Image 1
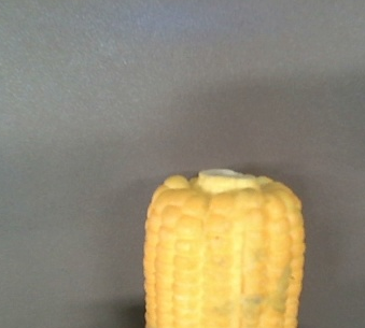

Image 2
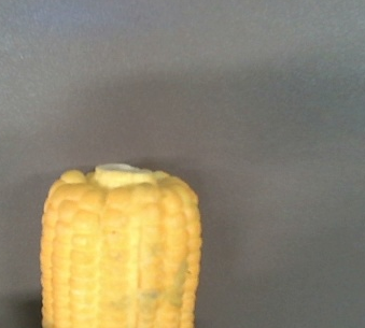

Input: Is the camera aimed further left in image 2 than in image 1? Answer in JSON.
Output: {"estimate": "no"}
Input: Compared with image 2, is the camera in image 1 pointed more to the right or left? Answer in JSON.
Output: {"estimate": "left"}
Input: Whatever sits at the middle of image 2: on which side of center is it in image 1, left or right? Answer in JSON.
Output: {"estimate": "right"}
